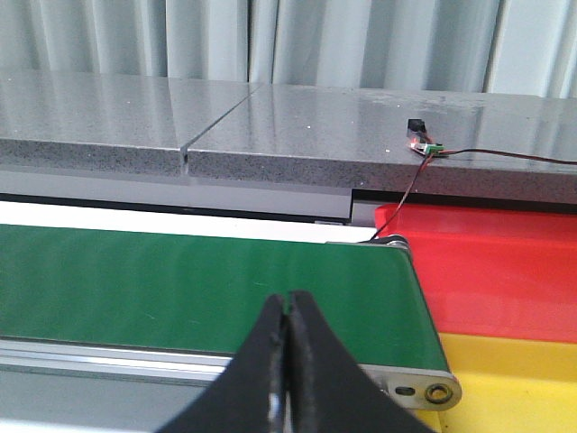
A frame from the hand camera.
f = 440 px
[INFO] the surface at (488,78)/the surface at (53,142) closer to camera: the surface at (53,142)
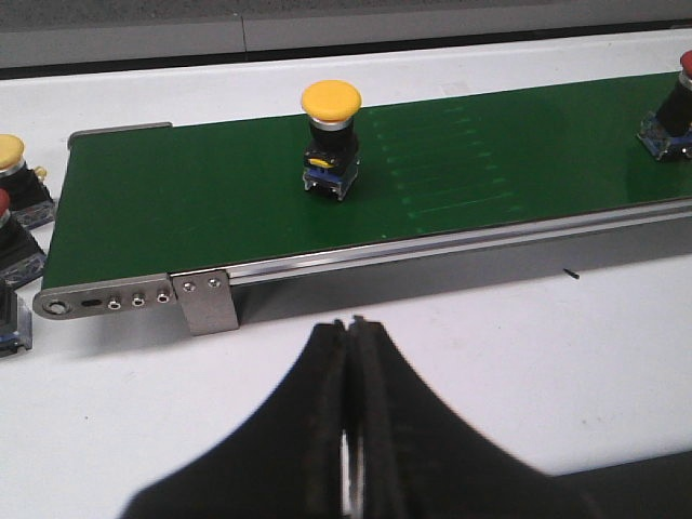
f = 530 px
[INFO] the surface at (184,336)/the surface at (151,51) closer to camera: the surface at (184,336)
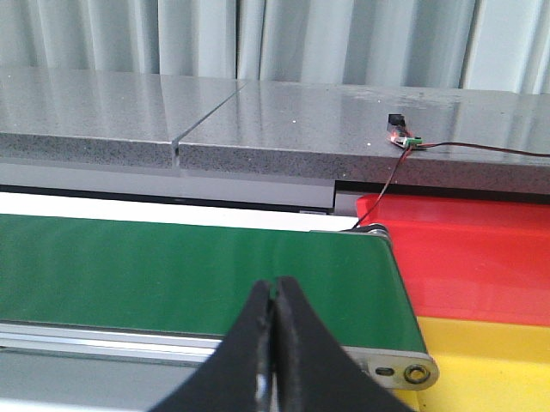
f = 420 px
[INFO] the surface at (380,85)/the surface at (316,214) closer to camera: the surface at (316,214)
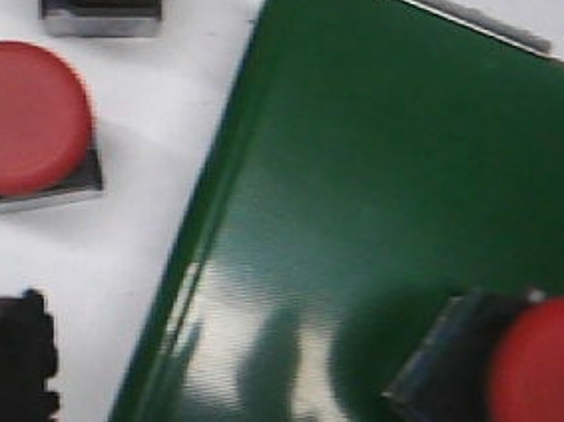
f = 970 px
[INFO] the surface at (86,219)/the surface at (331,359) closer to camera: the surface at (331,359)
